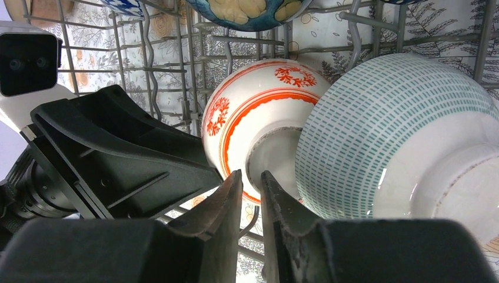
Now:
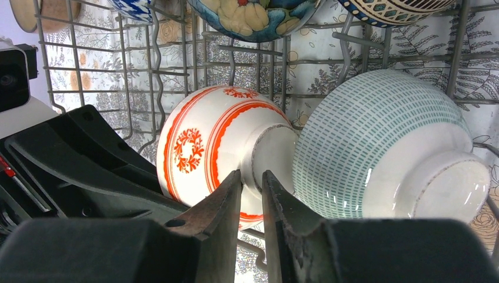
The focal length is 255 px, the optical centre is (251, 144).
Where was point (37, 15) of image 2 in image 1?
[26, 15]
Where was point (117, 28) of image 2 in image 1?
[111, 26]
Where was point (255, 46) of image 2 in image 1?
[253, 35]
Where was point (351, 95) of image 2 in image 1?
[357, 84]
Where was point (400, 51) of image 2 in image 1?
[417, 33]
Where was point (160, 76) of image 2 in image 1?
[155, 73]
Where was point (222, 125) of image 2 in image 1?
moved
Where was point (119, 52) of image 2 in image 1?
[115, 50]
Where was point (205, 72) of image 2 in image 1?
[203, 67]
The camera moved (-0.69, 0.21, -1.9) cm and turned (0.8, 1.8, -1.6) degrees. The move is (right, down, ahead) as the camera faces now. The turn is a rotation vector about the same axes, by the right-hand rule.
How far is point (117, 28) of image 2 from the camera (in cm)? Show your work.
Match in image 1: (111, 26)
Lens distortion: small
Without the rotation = (111, 26) rotated by (-0.8, -1.8, 1.6) degrees = (105, 24)
Shift in x = 105 - 117 = -12 px
Pixels from centre = 105 - 251 = -146 px
Depth = (focal length * move right - pixels from centre * move ahead) / shift = (255 * (-0.69) - (-146) * (-1.9)) / (-12) = (-175.95 - 277.4) / (-12) = -453.35 / (-12) = 37.8 cm
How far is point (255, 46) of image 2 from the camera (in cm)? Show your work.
Match in image 1: (253, 35)
Lens distortion: small
Without the rotation = (253, 35) rotated by (-0.8, -1.8, 1.6) degrees = (248, 39)
Shift in x = 248 - 255 = -7 px, too small to triangulate
Estimated depth: about 25.6 cm
